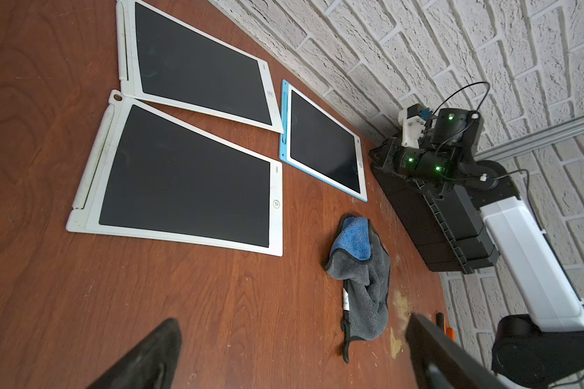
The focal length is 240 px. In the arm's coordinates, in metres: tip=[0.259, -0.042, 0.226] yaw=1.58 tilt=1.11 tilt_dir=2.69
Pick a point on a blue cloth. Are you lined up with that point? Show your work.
Blue cloth: pixel (351, 240)
Where the gripper would land if lowered straight down: (155, 319)
Error right in the picture ≈ 0.298 m
Error up in the picture ≈ 0.122 m
Picture right, in the arm's axes = (cos(yaw), sin(yaw)) = (cos(1.58), sin(1.58)) = (-0.009, 1.000)
Picture up, in the arm's axes = (-sin(yaw), cos(yaw)) = (-1.000, -0.009)
Move = error right × picture right + error up × picture up = 0.298 × (-0.009, 1.000) + 0.122 × (-1.000, -0.009) = (-0.125, 0.297) m
New position = tip + move = (0.259, -0.042) + (-0.125, 0.297) = (0.134, 0.255) m
Length of the move = √((-0.125)² + 0.297²) = 0.322 m
Lined up (within 0.02 m)? 0.322 ≥ 0.02, so no
